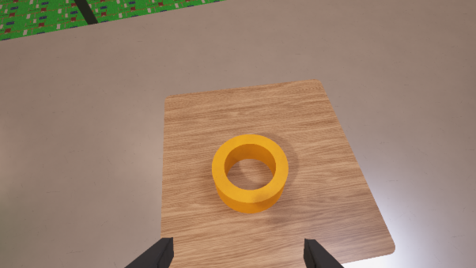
Q: How big is the sideways gap from the hand to the roll of tape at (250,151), and which way?
A: Right: 8 mm.
Q: How big is the sideways gap from the hand to the spot at (62,230), and which way?
A: Left: 262 mm.
Q: How big is the sideways gap from the hand to the spot at (260,88), and which way?
A: Right: 30 mm.
Q: How big is the sideways gap from the hand to the spot at (420,173), and which way?
A: Right: 292 mm.
Q: Along the direction of approach, how far does the spot at (62,230) lie ahead of the tips?
A: 167 mm.
